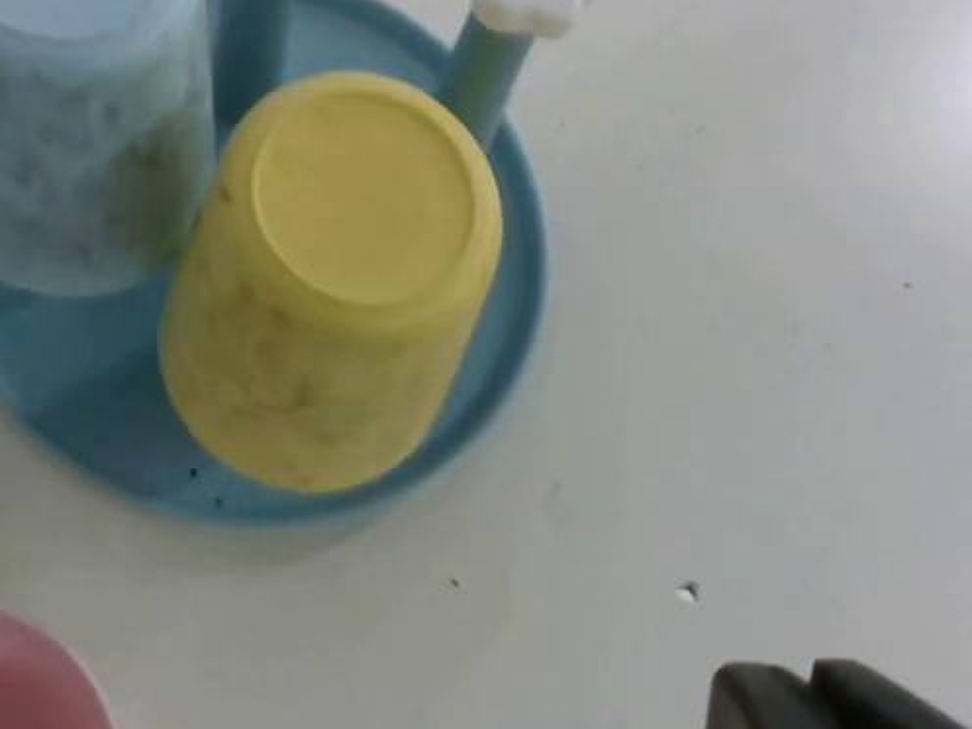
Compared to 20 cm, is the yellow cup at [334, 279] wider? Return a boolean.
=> false
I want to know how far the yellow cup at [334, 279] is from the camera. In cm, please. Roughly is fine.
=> 24 cm
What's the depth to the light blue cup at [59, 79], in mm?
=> 240 mm
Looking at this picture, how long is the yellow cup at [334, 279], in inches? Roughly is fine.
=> 4 in
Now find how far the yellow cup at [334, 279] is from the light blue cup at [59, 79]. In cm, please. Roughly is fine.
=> 7 cm
